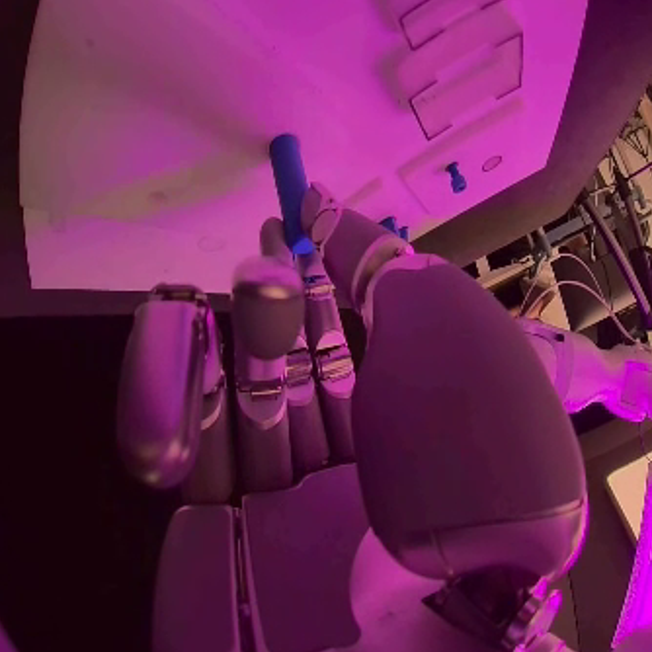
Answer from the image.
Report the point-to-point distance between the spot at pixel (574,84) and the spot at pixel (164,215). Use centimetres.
32.8
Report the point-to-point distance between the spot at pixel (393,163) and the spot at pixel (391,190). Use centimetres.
3.4
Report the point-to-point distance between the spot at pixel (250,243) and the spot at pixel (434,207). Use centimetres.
19.7
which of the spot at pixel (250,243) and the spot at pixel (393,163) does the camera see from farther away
spot at pixel (250,243)
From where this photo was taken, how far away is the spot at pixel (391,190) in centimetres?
21.5
